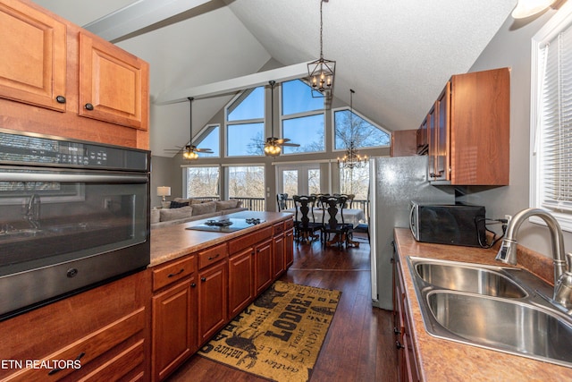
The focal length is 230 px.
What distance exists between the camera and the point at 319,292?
9.45ft

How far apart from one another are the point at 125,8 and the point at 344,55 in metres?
3.01

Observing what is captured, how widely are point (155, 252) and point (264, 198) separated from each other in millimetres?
6606

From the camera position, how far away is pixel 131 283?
1258 mm

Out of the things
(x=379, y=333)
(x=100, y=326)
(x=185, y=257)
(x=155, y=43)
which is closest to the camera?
(x=100, y=326)

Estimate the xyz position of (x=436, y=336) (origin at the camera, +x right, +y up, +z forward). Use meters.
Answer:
(0.48, -0.46, 0.74)

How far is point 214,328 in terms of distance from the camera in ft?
6.23

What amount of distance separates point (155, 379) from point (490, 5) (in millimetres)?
3173

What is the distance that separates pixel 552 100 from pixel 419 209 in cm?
97

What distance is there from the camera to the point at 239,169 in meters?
8.48

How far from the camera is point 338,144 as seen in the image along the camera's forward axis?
7078 mm

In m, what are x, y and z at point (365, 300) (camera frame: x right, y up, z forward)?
(0.92, -1.27, 2.69)

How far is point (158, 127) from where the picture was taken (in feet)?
23.5

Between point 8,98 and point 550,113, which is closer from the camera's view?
point 8,98

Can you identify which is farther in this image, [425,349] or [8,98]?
[8,98]

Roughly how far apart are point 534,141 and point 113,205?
7.26 ft

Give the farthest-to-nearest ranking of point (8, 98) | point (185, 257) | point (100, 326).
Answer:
point (185, 257), point (100, 326), point (8, 98)

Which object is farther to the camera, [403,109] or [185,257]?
[403,109]

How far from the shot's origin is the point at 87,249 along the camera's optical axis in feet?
3.38

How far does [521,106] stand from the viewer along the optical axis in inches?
53.9

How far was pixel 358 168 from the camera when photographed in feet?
22.5

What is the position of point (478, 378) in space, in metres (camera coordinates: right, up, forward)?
(0.48, -0.47, 0.58)

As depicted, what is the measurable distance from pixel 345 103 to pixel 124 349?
7.07 m
